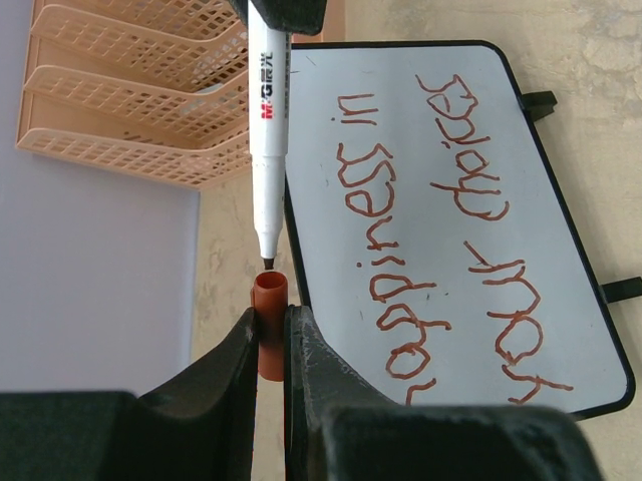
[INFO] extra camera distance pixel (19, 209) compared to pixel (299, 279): 281 mm
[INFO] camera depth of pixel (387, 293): 275 mm
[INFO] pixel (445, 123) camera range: 331 mm
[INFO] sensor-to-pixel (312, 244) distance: 276 mm
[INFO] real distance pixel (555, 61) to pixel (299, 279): 290 mm
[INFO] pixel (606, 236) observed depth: 328 mm
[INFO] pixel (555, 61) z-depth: 368 mm
